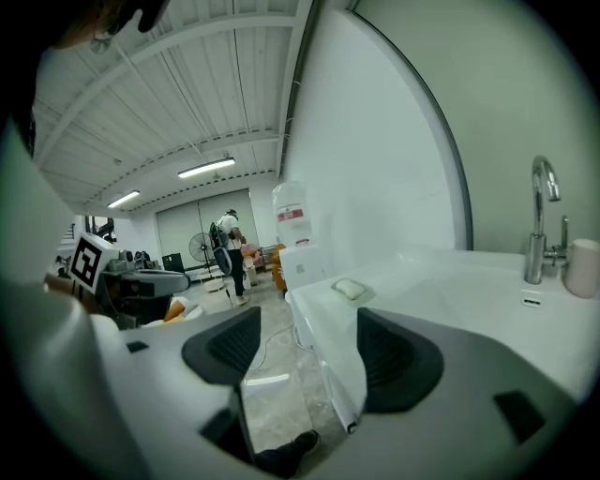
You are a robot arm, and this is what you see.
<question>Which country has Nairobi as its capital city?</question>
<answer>Kenya.</answer>
<question>Checking: how far is point (431, 281) from the soap at (348, 289), in inches?</question>
<answer>around 9.5 in</answer>
<question>Quick one: point (301, 212) or the soap at (348, 289), which is farther out from the camera?</question>
<answer>point (301, 212)</answer>
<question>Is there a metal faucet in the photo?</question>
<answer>Yes, on the right side.</answer>
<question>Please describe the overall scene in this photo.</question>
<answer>The photo is a wide-angle view from a gripper, whose grey body and dark jaws fill the lower part of the frame. A white basin counter stands on the right, while a large indoor room with a pale ceiling and bright strip lights extends into the background. A person in a light top and dark trousers stands farther back in the room.</answer>
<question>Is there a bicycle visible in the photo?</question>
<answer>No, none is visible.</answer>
